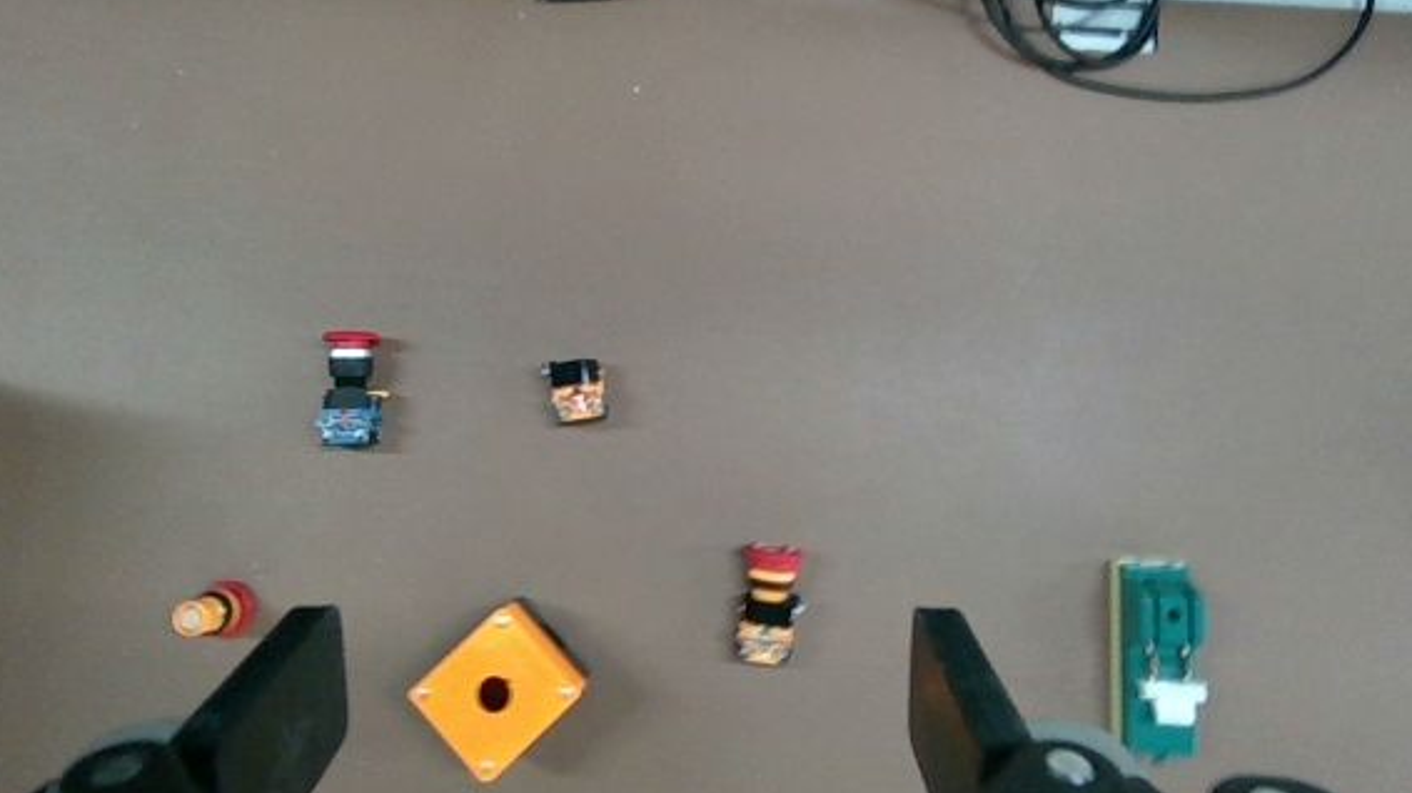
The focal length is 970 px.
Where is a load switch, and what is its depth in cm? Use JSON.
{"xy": [1161, 657], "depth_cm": 61.3}
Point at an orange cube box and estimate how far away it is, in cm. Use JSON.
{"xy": [495, 689], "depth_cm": 59.3}
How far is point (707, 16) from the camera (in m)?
0.725
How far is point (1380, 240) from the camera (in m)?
0.695
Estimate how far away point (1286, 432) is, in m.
0.672
